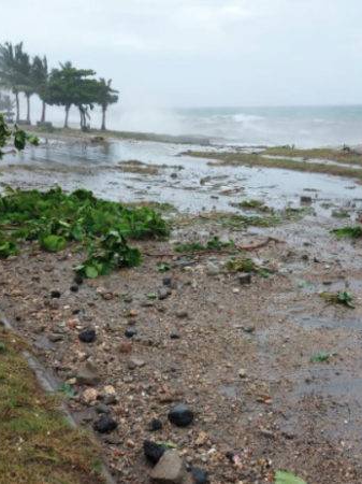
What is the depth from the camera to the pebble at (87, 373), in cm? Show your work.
Edges: (75, 375), (99, 375)
Real span across the line of sight ≈ 21.2 cm
Span in pixels = 99 - 75 = 24 px
Focal length ≈ 510 px
Distance from the camera = focal length · real span / span in pixels = 510 · 21.2 / 24 = 450.5 cm
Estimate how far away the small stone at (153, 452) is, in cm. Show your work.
Edges: (163, 444), (149, 464)
Real span across the line of sight ≈ 16.6 cm
Span in pixels = √((163 - 149)² + (464 - 444)²) = 24 px
Distance from the camera = focal length · real span / span in pixels = 510 · 16.6 / 24 = 352.8 cm
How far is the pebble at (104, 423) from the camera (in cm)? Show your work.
Edges: (93, 423), (118, 423)
Real span across the line of sight ≈ 18.0 cm
Span in pixels = 118 - 93 = 25 px
Distance from the camera = focal length · real span / span in pixels = 510 · 18.0 / 25 = 367.2 cm
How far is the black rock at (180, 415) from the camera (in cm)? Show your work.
Edges: (167, 415), (194, 415)
Real span across the line of sight ≈ 20.7 cm
Span in pixels = 194 - 167 = 27 px
Distance from the camera = focal length · real span / span in pixels = 510 · 20.7 / 27 = 391.0 cm
